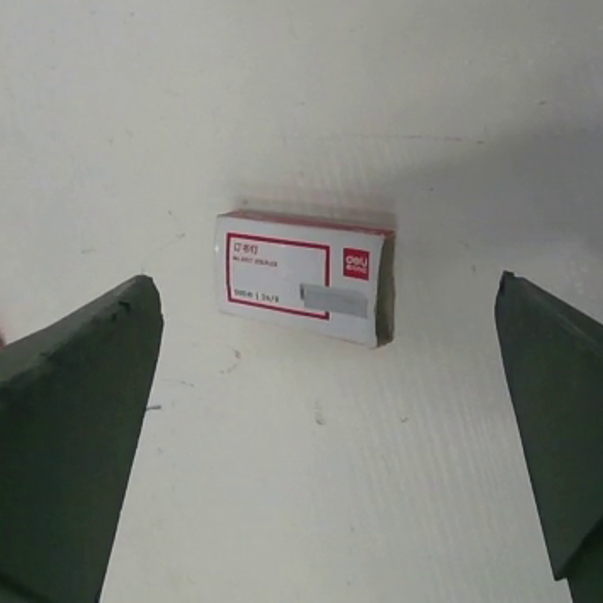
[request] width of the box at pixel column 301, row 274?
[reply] 3.9cm
